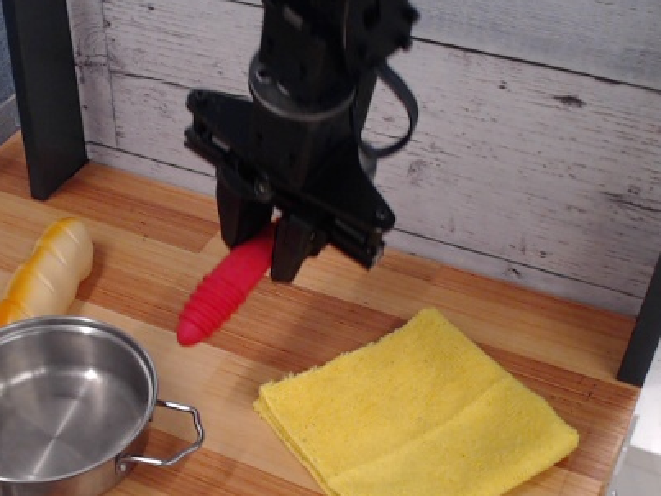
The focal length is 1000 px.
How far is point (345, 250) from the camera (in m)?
0.42
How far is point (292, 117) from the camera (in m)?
0.36
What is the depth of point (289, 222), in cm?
41.1
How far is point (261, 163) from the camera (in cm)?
40.1
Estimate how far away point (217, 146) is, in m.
0.43
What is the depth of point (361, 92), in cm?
38.6
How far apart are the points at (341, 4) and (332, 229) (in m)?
0.10
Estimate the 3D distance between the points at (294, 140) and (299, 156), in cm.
0.7
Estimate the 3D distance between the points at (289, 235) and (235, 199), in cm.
2.9
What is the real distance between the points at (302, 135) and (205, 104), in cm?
6.1
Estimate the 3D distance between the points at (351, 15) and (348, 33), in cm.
0.9
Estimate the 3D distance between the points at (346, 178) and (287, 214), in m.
0.03
